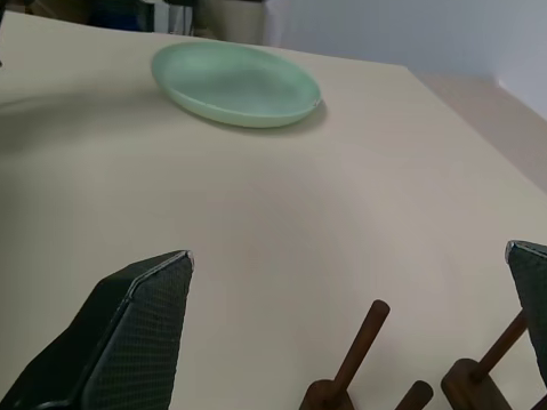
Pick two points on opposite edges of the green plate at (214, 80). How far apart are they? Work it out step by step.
Actual size ≈ 17.9 cm
Opposite edges: (152, 68), (319, 101)
Size in the image = sqrt((319 - 152)^2 + (101 - 68)^2) = 170 px
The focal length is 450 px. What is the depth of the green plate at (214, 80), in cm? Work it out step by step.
Depth = focal length * actual size / size in the image = 450 * 17.9 / 170 = 47.4 cm
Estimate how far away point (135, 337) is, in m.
0.070
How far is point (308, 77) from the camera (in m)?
0.538
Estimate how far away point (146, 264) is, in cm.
8.5
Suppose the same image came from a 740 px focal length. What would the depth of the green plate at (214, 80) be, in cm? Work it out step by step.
Depth = focal length * actual size / size in the image = 740 * 17.9 / 170 = 77.9 cm
